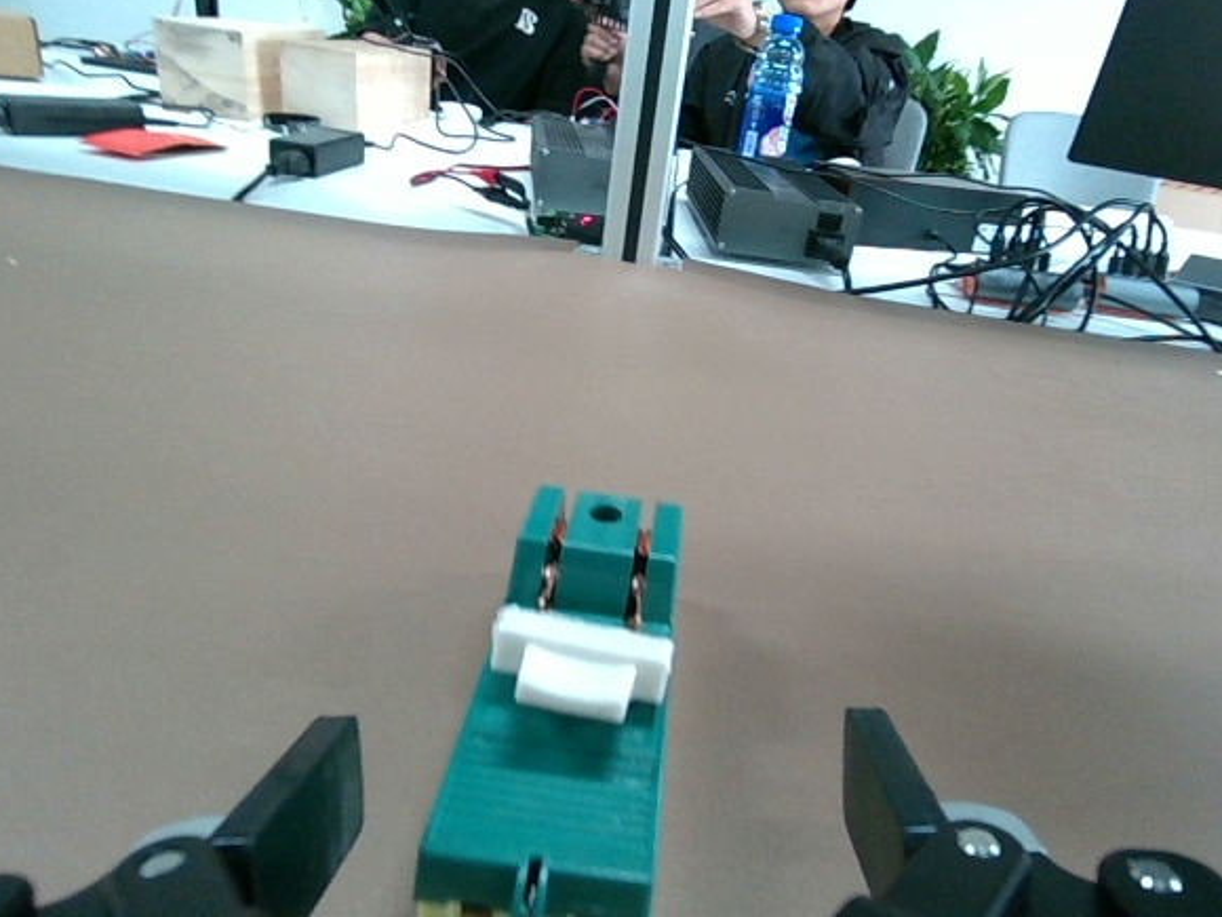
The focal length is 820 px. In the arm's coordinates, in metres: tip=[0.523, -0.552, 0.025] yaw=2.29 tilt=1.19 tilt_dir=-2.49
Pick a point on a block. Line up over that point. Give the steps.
Block: at (569, 751)
Going straight down, the gripper lands at: (604, 741)
Offset right in the image ≈ -0.007 m
Offset up in the image ≈ -0.003 m
Image right, in the arm's axes = (cos(yaw), sin(yaw)) = (cos(2.29), sin(2.29)) = (-0.659, 0.752)
Image up, in the arm's axes = (-sin(yaw), cos(yaw)) = (-0.752, -0.659)
Move = offset right × image right + offset up × image up = -0.007 × (-0.659, 0.752) + (-0.003) × (-0.752, -0.659) = (0.007, -0.003) m
Goal = tip + move = (0.523, -0.552) + (0.007, -0.003) = (0.530, -0.555) m
Distance to move = √(0.007² + (-0.003)²) = 0.008 m
Lined up before the move (within 0.02 m)? 0.008 < 0.02, so yes
